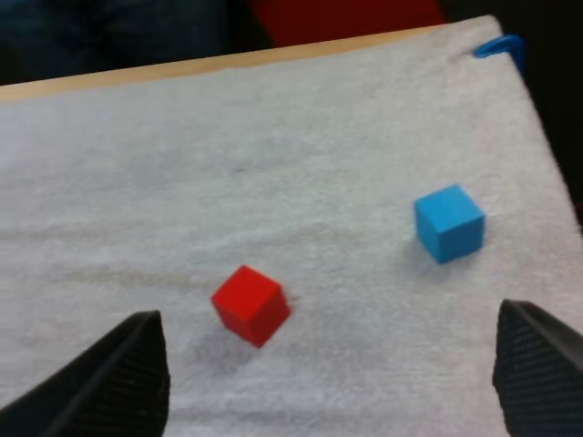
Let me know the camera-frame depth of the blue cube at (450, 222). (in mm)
about 398 mm

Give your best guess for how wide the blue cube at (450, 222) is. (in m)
about 0.055 m

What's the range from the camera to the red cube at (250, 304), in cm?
about 38.9 cm

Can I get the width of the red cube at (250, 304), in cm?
about 5.1 cm

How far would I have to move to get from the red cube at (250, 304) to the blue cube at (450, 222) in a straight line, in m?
about 0.154 m

